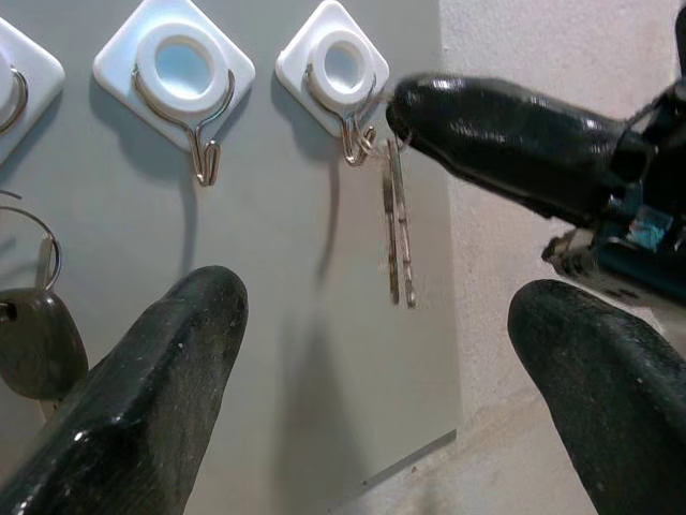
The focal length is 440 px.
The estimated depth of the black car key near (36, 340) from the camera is 0.120 m.
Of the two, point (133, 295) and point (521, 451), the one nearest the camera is point (133, 295).
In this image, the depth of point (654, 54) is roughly 0.317 m.
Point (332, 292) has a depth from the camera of 0.193 m.
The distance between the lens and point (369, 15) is 0.182 m.
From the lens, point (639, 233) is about 0.116 m away.
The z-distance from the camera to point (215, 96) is 0.147 m.
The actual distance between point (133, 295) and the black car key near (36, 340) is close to 0.033 m.
